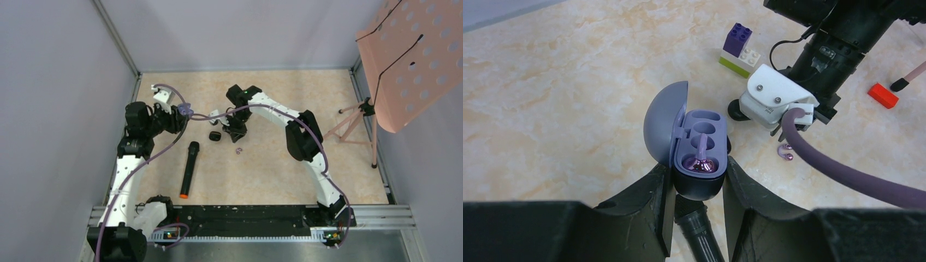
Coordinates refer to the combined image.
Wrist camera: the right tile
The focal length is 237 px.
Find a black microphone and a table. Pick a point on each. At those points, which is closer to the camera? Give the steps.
Black microphone: at (698, 231), depth: about 31.3 cm
Table: at (545, 82), depth: about 40.4 cm
Compare the depths: 31.3 < 40.4
Closer to the camera: black microphone
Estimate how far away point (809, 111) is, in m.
0.18
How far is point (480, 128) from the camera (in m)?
0.37
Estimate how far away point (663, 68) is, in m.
0.44
